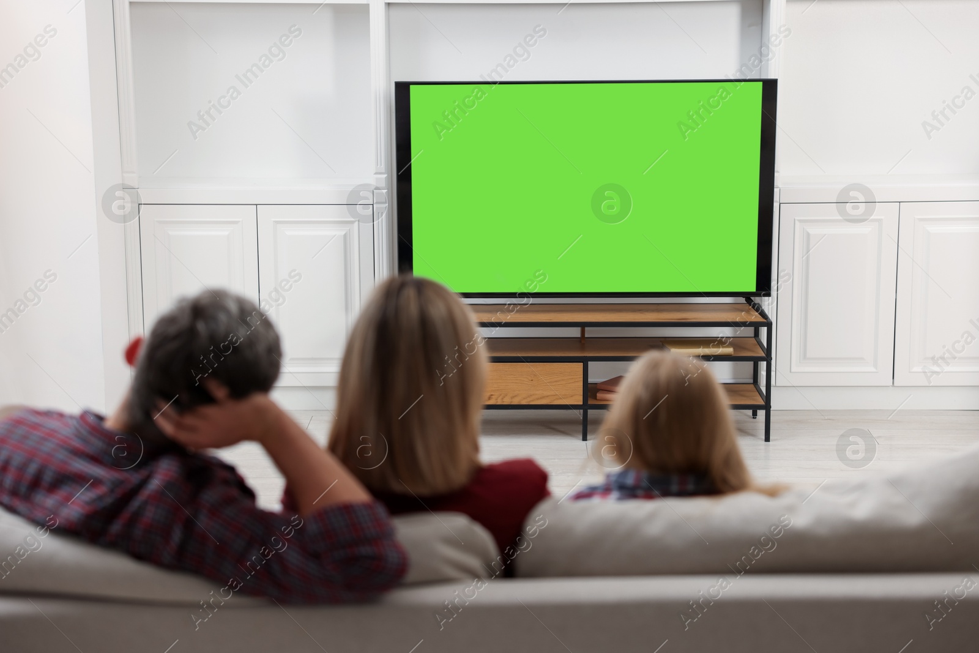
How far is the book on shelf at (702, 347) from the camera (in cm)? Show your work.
Edges: (664, 346), (732, 346)
Real span ~ 29.2 cm
Span in pixels = 732 - 664 = 68 px
Focal length ~ 820 px
Distance from the camera = focal length * real span / span in pixels = 820 * 29.2 / 68 = 352.1 cm
